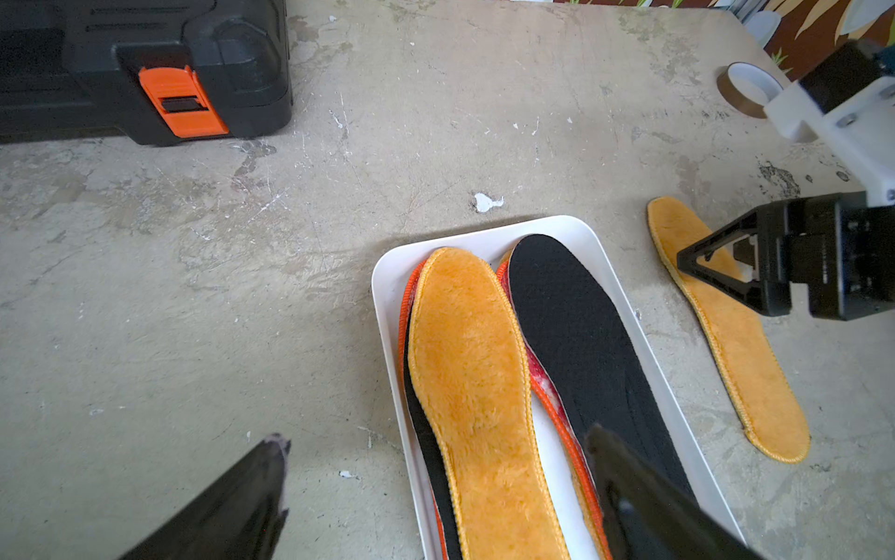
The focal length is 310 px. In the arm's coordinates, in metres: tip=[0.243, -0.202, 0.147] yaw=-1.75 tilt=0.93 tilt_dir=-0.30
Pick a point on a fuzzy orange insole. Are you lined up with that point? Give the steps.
Fuzzy orange insole: pixel (467, 362)
Where the gripper would land if lowered vertically: (417, 445)
Gap right in the image ≈ 0.032 m
Gap up in the image ≈ 0.046 m
Image right, in the arm's axes = (cos(yaw), sin(yaw)) = (cos(-1.75), sin(-1.75)) = (-0.178, -0.984)
Image up, in the arm's axes = (-sin(yaw), cos(yaw)) = (0.984, -0.178)
Move = gap right · image right + gap up · image up = 0.032 · (-0.178, -0.984) + 0.046 · (0.984, -0.178) = (0.040, -0.040) m
Goal = tip + move = (0.243, -0.202) + (0.040, -0.040) = (0.283, -0.242) m
Distance to move = √(0.040² + (-0.040)²) = 0.057 m
Lined up (within 0.02 m)? 0.057 ≥ 0.02, so no
